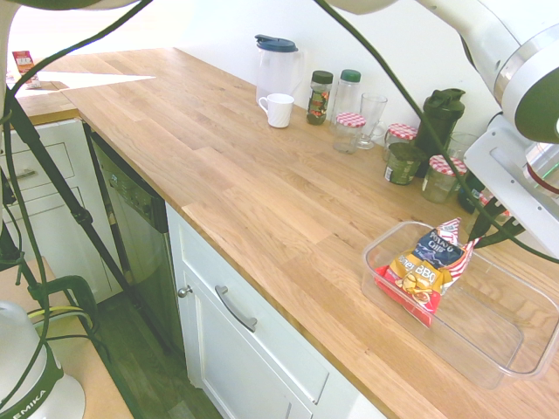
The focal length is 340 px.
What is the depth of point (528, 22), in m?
0.302
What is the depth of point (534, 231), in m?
0.417
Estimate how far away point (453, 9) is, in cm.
32.4
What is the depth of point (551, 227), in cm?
39.7
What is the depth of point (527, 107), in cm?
28.5
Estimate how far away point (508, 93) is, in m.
0.303
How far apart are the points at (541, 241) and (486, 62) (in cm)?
22.9
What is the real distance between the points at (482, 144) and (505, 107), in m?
0.159
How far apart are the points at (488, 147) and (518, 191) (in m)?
0.069
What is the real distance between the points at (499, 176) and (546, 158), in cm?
8.3
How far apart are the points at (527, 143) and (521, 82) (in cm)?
16.0
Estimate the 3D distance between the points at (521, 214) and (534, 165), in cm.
7.7
